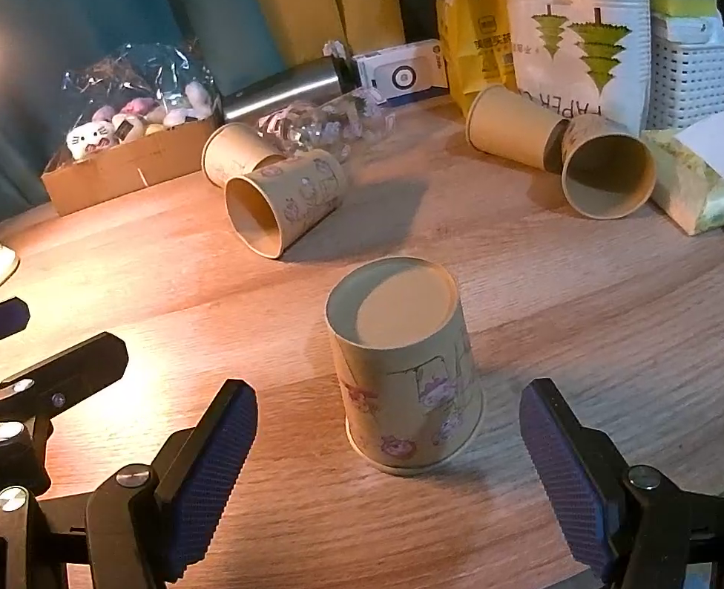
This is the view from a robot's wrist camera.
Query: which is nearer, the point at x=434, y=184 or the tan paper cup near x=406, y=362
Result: the tan paper cup near x=406, y=362
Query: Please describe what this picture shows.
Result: A robotic gripper is positioned around an upside-down paper cup on a wooden table, with other paper cups lying on their sides and various packages in the background.
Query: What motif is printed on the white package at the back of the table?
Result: Green trees
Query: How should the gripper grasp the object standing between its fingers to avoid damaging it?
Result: Gently, by its sides
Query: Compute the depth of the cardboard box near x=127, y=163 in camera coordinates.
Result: 50.4 cm
